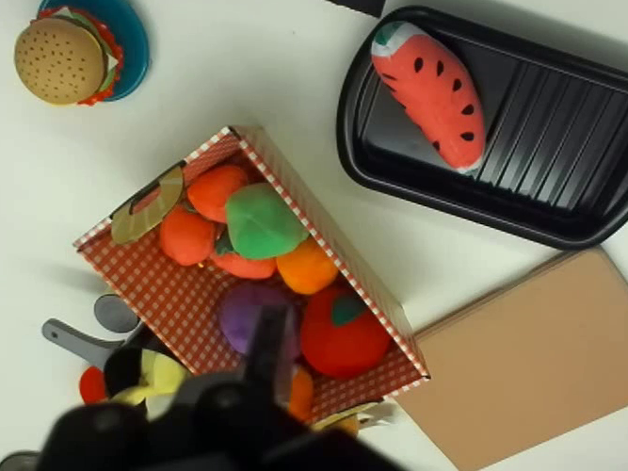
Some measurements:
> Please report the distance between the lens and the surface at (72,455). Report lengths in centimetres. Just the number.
10.1
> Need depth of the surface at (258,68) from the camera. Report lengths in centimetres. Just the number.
57.6
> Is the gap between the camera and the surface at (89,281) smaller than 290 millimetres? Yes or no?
No.
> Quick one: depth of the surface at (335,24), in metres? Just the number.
0.548
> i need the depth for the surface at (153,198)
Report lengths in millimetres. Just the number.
526
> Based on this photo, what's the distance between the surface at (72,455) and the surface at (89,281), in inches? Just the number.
25.2
